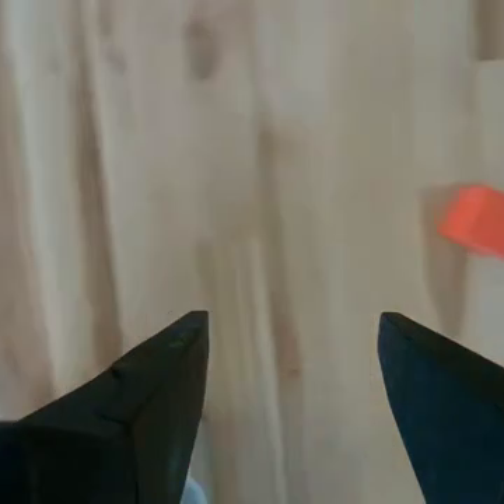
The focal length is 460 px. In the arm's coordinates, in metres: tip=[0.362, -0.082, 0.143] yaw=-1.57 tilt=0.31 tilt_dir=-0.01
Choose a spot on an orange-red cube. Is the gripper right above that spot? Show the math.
Orange-red cube: pixel (486, 219)
Spot straight below the gripper: (278, 278)
Offset right in the picture ~ 0.111 m
Offset up in the picture ~ 0.034 m
Picture right, in the arm's axes = (cos(yaw), sin(yaw)) = (cos(-1.57), sin(-1.57)) = (0.001, -1.000)
Picture up, in the arm's axes = (-sin(yaw), cos(yaw)) = (1.000, 0.001)
Move = offset right * picture right + offset up * picture up = 0.111 * (0.001, -1.000) + 0.034 * (1.000, 0.001) = (0.034, -0.111) m
Target = tip + move = (0.362, -0.082) + (0.034, -0.111) = (0.396, -0.193) m
Length of the move = sqrt(0.034**2 + (-0.111)**2) = 0.116 m
Lined up (within 0.02 m)? 0.116 >= 0.02, so no
